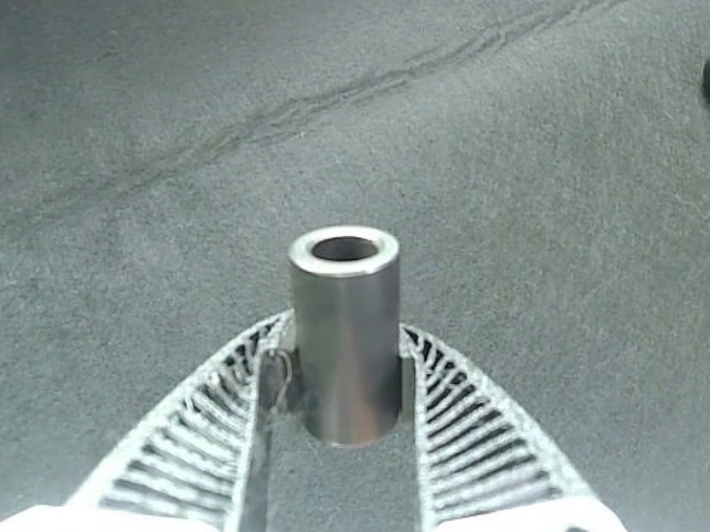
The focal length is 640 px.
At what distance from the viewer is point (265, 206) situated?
0.293 metres

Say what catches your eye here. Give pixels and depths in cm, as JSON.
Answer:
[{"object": "sleeve", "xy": [342, 323], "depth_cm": 11.7}]

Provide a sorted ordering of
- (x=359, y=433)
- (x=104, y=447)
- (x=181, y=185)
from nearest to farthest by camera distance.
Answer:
(x=359, y=433) < (x=104, y=447) < (x=181, y=185)

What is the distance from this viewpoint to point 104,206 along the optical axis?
28.1cm

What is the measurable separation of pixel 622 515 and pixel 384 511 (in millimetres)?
93

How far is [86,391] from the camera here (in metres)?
0.244

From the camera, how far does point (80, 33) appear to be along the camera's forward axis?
32.4 centimetres

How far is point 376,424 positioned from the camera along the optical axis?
0.416 feet

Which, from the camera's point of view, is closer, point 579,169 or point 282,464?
point 282,464

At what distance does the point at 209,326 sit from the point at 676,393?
20.1 cm

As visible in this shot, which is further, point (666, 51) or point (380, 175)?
point (666, 51)

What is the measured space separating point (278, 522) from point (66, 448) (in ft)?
0.260

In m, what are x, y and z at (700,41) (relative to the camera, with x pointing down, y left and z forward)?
(-0.142, -0.219, 0.401)

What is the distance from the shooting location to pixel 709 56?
0.397 meters

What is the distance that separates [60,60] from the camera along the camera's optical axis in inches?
12.36

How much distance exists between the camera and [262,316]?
10.58 inches

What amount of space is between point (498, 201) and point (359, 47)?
0.385 ft

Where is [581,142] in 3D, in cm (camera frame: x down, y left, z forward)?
(-6.6, -12.2, 34.4)
